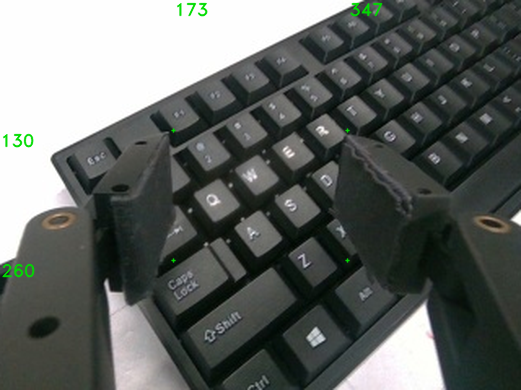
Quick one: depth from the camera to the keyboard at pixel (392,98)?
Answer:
approx. 16.5 centimetres
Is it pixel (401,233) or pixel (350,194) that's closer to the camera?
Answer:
pixel (401,233)
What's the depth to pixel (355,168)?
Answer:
approx. 10.1 centimetres
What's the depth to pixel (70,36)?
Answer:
approx. 18.2 centimetres
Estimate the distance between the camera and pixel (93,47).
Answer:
approx. 18.0 centimetres
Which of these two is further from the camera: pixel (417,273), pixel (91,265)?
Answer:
pixel (417,273)
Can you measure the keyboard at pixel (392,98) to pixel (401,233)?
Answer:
approx. 10.2 centimetres
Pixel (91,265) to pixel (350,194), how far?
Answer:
approx. 7.1 centimetres
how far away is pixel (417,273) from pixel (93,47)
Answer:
approx. 18.5 centimetres
